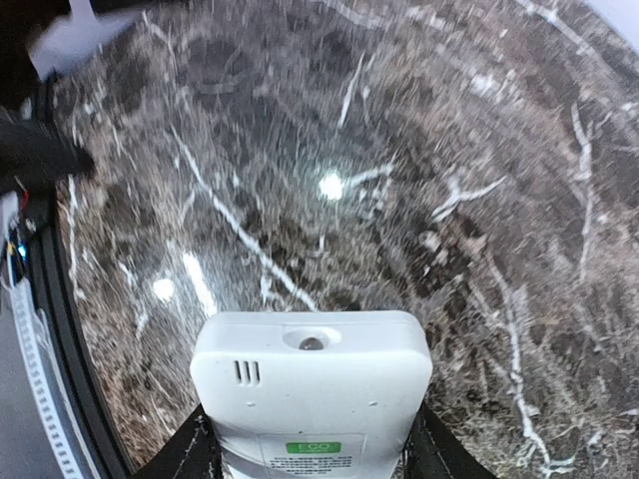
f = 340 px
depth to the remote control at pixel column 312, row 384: 7.3 cm
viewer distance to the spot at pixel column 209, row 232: 28.2 cm
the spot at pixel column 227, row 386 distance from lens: 7.5 cm
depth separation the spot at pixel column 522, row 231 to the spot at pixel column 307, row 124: 5.7 cm
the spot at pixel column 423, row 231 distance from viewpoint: 24.6 cm
